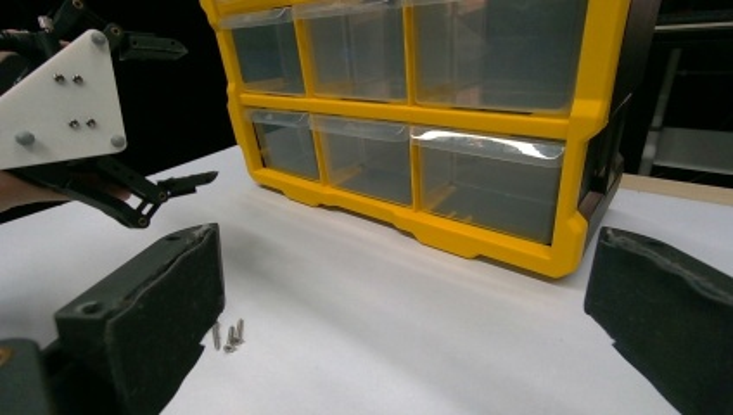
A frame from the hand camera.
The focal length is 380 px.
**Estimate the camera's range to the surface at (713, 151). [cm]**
117 cm

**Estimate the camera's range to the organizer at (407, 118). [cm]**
30 cm

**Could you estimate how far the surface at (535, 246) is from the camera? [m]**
0.27 m

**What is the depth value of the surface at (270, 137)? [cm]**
45 cm

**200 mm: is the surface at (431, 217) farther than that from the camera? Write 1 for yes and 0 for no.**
1

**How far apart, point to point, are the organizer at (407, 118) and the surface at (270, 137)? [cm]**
21 cm

